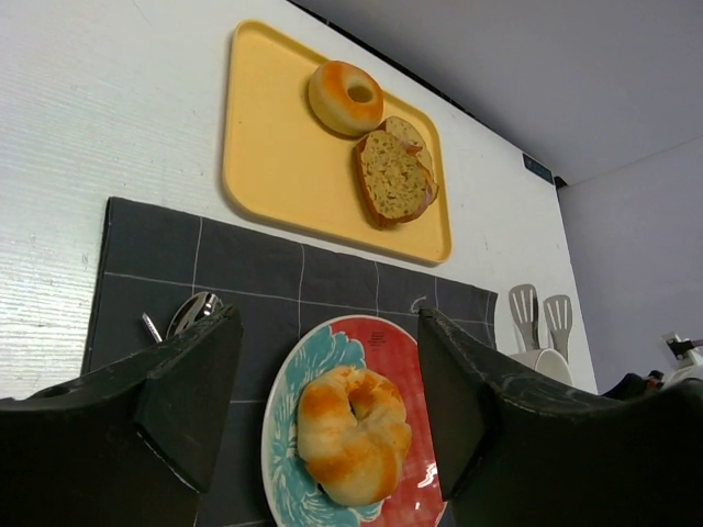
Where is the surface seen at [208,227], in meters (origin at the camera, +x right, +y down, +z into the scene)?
(-0.111, -0.033, 0.355)

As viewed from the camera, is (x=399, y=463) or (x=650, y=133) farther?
(x=650, y=133)

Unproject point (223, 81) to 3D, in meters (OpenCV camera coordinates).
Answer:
(-0.115, -0.179, 0.412)

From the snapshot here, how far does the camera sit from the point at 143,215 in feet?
1.06

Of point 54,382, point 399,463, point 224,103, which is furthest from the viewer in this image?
point 224,103

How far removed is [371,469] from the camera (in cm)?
32.8

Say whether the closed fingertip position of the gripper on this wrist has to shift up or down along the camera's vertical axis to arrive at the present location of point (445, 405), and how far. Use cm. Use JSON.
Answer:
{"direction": "down", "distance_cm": 1.8}

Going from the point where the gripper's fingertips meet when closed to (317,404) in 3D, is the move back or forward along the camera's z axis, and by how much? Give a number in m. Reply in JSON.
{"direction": "forward", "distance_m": 0.187}

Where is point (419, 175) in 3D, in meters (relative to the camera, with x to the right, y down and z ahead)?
(0.083, -0.101, 0.472)

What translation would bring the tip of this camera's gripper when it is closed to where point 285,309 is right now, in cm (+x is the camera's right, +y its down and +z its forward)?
(-4.6, 2.0, 23.4)

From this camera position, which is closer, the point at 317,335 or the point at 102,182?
the point at 102,182

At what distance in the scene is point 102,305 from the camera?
292 millimetres

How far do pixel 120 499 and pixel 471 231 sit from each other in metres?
0.59

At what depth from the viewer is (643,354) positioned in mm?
755

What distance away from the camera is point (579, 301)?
2.599 ft

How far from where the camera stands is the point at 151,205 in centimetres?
33.0

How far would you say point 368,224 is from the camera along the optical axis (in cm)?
48.0

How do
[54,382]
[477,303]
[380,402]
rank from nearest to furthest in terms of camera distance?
[54,382] < [380,402] < [477,303]

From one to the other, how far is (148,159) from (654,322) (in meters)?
0.82

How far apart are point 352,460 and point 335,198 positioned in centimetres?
25.9

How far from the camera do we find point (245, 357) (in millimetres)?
348

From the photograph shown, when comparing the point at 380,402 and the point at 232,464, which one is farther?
the point at 380,402

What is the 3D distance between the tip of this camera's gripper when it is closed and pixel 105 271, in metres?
0.22

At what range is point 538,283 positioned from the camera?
0.70 m

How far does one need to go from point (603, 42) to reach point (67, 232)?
0.68 m

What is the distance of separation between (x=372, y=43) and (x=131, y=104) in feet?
1.29

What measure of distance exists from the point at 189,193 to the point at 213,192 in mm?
22
